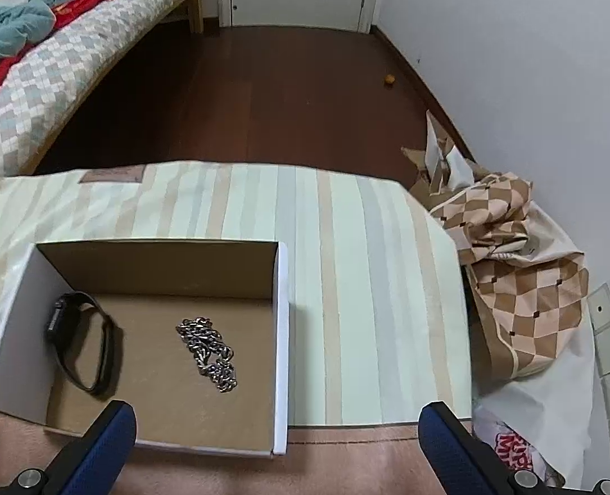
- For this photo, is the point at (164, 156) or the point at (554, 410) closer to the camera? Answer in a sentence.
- The point at (554, 410) is nearer.
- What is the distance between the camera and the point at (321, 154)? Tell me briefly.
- Depth: 108.6 cm.
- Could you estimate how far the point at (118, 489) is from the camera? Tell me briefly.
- 16.0 cm from the camera.
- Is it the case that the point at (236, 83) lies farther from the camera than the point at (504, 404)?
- Yes
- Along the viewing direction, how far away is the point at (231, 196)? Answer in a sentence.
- That's 31.5 cm.
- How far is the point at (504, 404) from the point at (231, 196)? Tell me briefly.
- Estimated: 59.2 cm.
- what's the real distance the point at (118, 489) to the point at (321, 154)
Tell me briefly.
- About 104.5 cm, straight-line.
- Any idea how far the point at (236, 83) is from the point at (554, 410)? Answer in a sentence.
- The distance is about 150.1 cm.
